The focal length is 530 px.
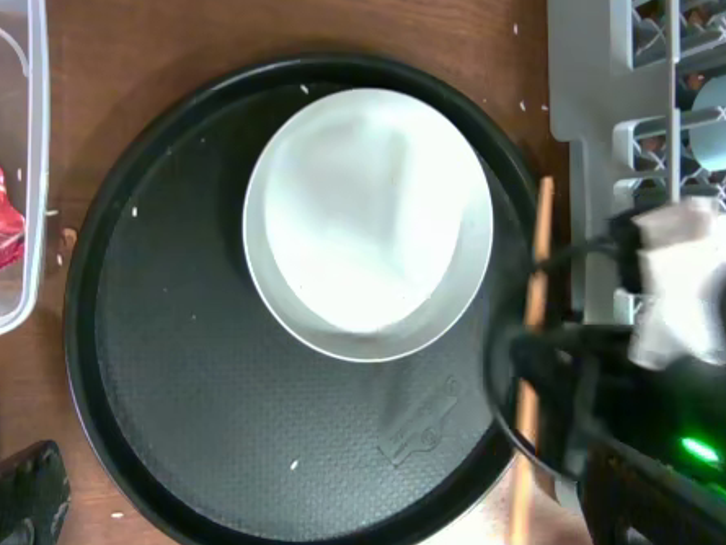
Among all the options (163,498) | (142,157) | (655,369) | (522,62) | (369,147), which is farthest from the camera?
(522,62)

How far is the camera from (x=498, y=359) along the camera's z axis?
1.428 feet

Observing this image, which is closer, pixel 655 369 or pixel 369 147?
pixel 655 369

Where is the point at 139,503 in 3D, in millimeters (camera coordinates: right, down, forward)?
(-139, 144, 317)

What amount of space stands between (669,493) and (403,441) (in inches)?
13.64

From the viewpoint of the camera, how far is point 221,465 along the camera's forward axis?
35.3 centimetres

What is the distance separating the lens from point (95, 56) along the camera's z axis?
313 mm

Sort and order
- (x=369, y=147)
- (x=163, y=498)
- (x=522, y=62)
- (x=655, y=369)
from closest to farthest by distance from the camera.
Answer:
1. (x=655, y=369)
2. (x=163, y=498)
3. (x=369, y=147)
4. (x=522, y=62)

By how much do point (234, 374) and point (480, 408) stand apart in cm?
20.2

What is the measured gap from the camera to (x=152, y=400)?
1.094 ft

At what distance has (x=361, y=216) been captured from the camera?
0.380 metres

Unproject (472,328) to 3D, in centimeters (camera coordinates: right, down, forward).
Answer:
(8.5, 4.5, 42.4)

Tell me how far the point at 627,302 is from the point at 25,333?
407 millimetres

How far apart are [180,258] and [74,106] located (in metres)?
0.111

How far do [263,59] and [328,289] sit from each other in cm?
15.7

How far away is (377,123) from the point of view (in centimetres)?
37.6

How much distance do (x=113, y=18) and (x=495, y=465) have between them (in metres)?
0.419

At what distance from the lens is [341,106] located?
14.05 inches

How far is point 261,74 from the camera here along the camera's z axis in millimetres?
333

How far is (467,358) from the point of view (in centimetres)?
42.4

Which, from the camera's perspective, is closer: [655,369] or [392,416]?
[655,369]

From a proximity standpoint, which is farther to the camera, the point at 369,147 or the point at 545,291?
the point at 545,291

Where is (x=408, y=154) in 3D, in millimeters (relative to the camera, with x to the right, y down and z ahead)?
(32, -86, 390)
